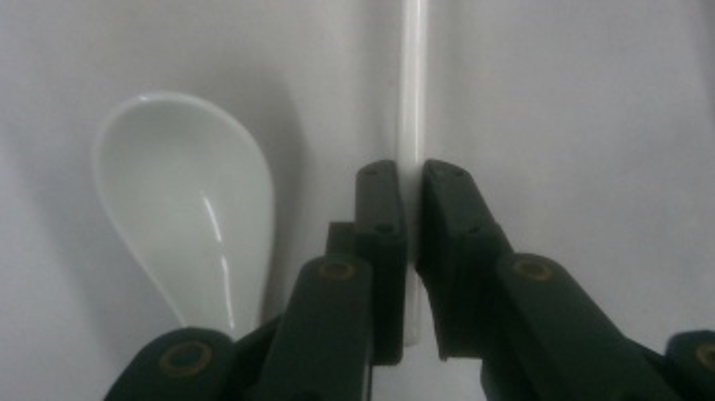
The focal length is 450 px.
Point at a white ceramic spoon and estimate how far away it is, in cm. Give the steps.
Position in the image: (181, 169)
Opposite edges: (129, 100), (261, 299)
Apparent span = sqrt((261 - 129)**2 + (299 - 100)**2) = 239 px
Physical span ~ 5.6 cm
Depth = focal length * physical span / apparent span = 450 * 5.6 / 239 = 10.5 cm
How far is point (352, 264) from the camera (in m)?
0.068
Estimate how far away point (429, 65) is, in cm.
12.6
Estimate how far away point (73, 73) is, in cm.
12.2
